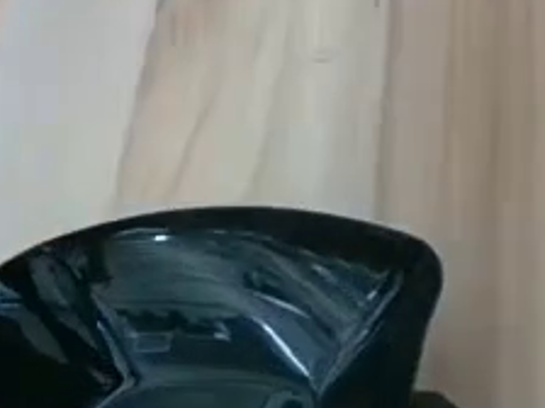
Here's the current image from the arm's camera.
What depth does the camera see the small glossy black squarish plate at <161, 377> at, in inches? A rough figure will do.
5 inches
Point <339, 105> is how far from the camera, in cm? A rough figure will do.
16 centimetres
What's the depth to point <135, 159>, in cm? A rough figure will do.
17 centimetres
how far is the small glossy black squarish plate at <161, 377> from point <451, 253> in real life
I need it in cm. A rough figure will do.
5 centimetres
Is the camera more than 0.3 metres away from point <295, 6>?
No
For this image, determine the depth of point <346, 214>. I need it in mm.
149 millimetres
